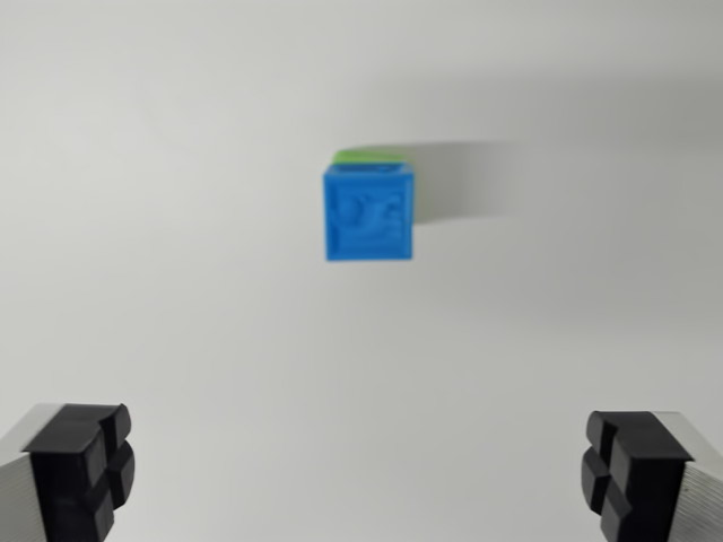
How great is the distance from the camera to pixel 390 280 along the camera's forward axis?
459 mm

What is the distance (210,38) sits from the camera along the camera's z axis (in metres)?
0.410

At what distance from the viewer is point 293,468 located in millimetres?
509

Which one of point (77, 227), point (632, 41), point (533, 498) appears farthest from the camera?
point (533, 498)

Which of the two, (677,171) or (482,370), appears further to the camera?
(482,370)

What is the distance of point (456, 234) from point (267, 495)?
0.289 metres

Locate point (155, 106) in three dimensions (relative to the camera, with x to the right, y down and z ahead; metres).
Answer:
(-0.158, -0.122, 0.423)

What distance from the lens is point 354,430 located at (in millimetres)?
498

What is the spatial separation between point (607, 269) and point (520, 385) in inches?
4.69

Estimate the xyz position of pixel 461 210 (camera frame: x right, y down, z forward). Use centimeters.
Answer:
(7.0, -4.8, 44.3)

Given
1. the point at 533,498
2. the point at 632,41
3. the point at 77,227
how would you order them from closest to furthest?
the point at 632,41, the point at 77,227, the point at 533,498

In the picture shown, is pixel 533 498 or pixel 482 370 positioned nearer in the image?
pixel 482 370

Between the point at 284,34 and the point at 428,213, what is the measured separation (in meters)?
0.167

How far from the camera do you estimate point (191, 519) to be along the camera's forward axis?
1.723 feet

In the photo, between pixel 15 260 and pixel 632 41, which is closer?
pixel 632 41

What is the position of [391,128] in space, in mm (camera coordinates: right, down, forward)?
(15, -108, 426)

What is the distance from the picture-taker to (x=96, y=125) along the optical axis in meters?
0.428

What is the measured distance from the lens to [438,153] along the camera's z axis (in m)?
0.431

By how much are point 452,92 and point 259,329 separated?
240 millimetres

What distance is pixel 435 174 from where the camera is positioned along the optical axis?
0.435 m

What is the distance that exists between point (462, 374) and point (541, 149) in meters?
0.192

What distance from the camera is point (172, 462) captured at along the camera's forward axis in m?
0.508

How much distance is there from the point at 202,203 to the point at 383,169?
0.159 metres
